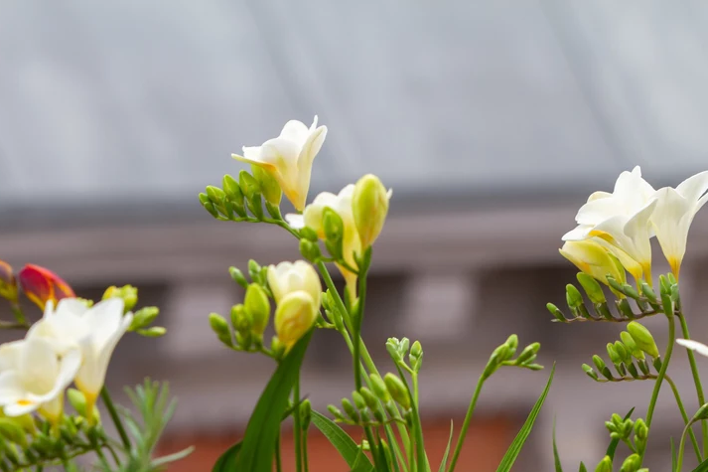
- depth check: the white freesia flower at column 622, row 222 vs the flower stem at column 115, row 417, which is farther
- Looks like the white freesia flower.
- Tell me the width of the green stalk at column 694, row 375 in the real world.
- Looks like 0.004 metres.
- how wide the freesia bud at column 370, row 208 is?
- 0.017 metres
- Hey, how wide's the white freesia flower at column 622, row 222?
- Looks like 0.051 metres.
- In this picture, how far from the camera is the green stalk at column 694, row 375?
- Close to 0.842 metres.
